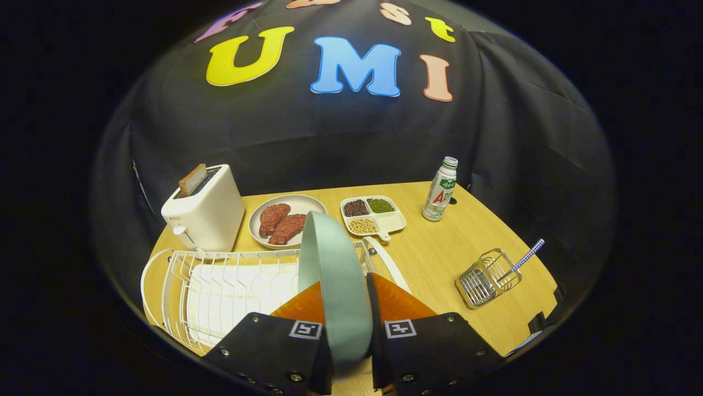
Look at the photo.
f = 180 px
Prompt: Calculate the distance from the white divided tray at pixel column 373, row 215 to the small upright bottle at pixel column 440, row 190. In inches, please.
Response: 7.7

Prompt: What's the range from the camera to the white divided tray at pixel column 373, row 215? In inches, please.
Response: 18.8

Prompt: Does the camera see the spot at pixel column 346, row 130 from a shorter distance than the dish rack at pixel column 219, row 286? Yes or no?
Response: No

Prompt: By how much does the camera's distance to the round beige dish at pixel column 302, row 204 exceed its distance to the counter at pixel column 439, row 258? In inches, please.
Response: 5.4

Prompt: Which lies at a shorter distance from the camera: the small upright bottle at pixel column 440, row 190 or the basket at pixel column 487, row 278?
Response: basket

